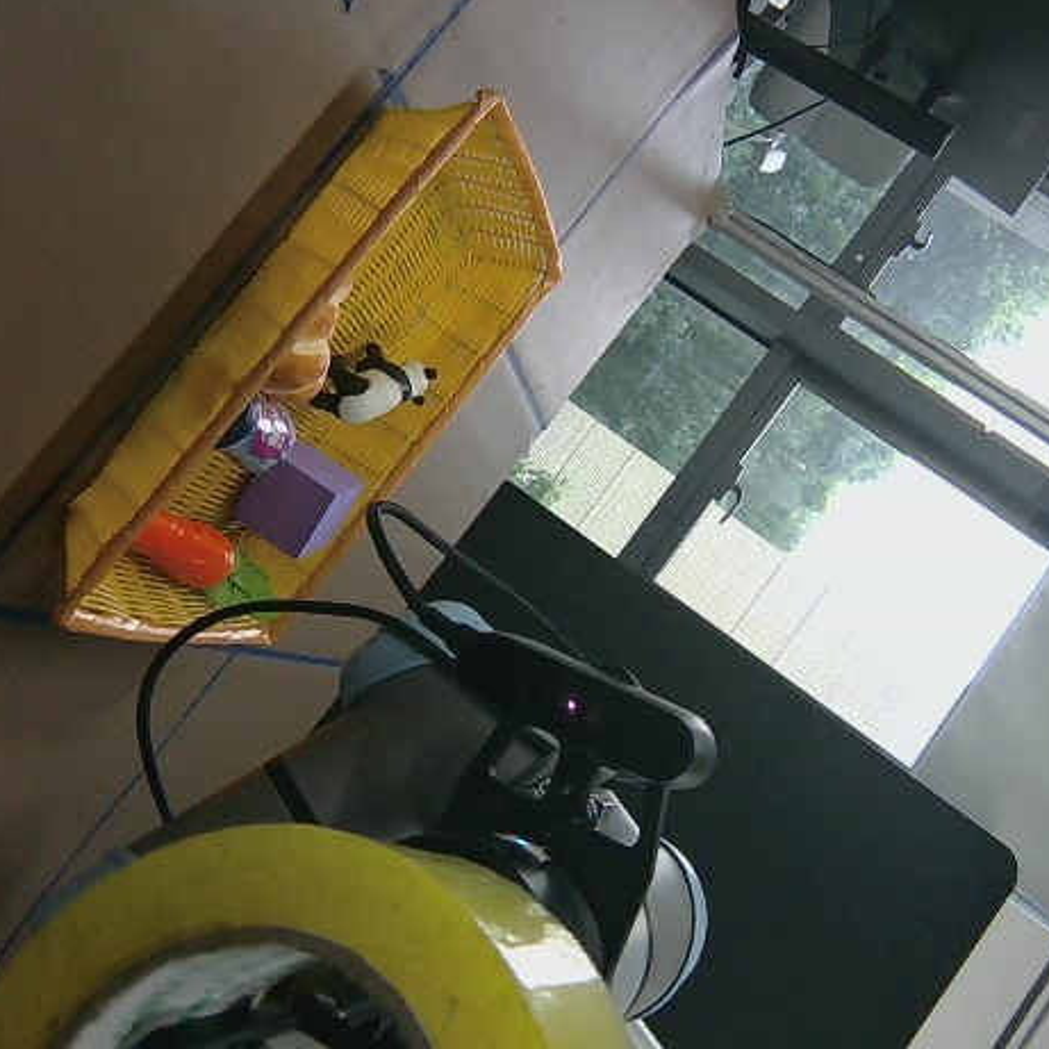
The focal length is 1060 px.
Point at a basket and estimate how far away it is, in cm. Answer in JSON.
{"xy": [431, 219], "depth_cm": 78.0}
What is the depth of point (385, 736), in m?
0.492
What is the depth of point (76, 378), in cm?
56.8
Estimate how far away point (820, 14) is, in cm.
138.2
